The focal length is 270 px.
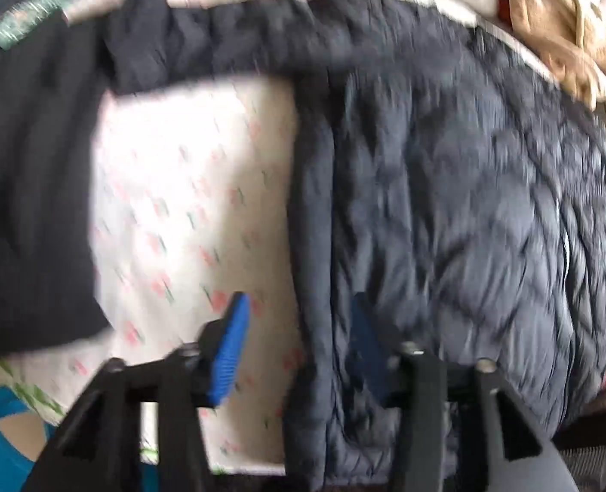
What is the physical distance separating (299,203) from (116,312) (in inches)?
6.06

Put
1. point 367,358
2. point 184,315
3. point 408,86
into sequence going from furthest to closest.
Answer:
point 408,86 > point 184,315 > point 367,358

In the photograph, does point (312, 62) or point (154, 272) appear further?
point (312, 62)

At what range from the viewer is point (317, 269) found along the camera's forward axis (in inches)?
6.30

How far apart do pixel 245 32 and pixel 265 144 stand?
0.13m

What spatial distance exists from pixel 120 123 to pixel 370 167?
0.829 ft

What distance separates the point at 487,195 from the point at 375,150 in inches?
4.34

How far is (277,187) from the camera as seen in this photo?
0.658 feet

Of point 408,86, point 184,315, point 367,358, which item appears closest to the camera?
point 367,358

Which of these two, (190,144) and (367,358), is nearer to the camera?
(367,358)

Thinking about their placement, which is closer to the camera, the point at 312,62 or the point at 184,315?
the point at 184,315

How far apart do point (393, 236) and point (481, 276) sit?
0.258ft

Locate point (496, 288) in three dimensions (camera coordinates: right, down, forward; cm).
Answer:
(15.1, 3.5, 16.4)

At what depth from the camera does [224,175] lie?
197mm

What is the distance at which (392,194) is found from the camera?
0.616 ft

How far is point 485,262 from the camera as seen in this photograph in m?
0.17

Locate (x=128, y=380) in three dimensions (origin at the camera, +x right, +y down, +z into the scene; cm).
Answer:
(-5.4, 4.3, 6.2)

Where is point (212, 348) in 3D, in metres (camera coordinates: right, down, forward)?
(-0.030, 0.034, 0.079)

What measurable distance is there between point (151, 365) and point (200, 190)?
15.0cm

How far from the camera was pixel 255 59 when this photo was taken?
0.664 ft

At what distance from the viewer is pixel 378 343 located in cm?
7.9

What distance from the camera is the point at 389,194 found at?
0.19 metres

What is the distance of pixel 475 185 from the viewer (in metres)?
0.19
